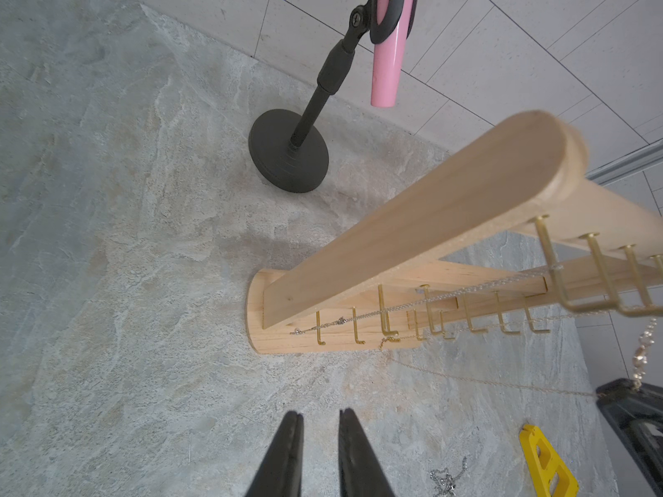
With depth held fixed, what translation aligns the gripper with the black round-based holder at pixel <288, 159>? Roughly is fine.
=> 4 cm to the left / 3 cm up
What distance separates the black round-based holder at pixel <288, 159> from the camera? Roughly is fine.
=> approximately 36 cm
